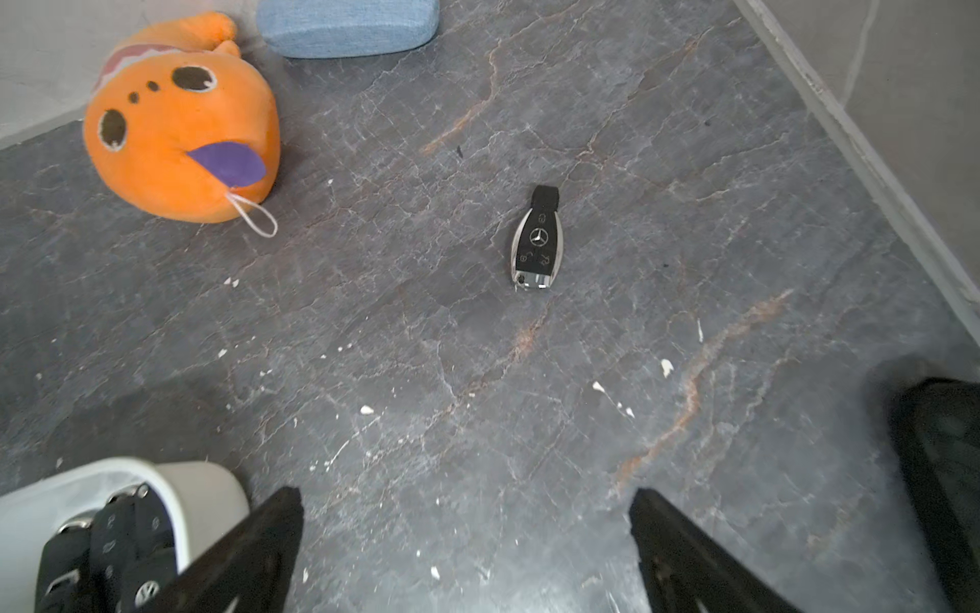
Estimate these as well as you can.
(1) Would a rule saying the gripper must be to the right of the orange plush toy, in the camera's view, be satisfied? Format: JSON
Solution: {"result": "yes"}
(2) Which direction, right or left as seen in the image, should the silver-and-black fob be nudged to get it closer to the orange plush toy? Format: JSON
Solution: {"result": "left"}
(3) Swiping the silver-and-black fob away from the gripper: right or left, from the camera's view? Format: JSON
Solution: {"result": "right"}
